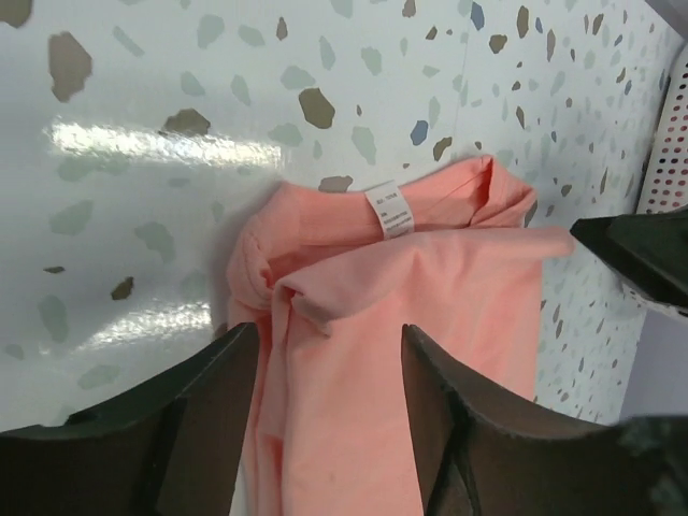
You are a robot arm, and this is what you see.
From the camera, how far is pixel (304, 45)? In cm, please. 18.4 centimeters
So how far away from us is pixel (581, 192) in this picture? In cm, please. 38.8 centimeters
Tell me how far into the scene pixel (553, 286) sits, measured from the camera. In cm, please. 39.5 centimeters
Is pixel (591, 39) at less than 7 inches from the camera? nope
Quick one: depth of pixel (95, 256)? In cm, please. 15.1 centimeters
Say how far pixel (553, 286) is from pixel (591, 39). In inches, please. 8.4 inches
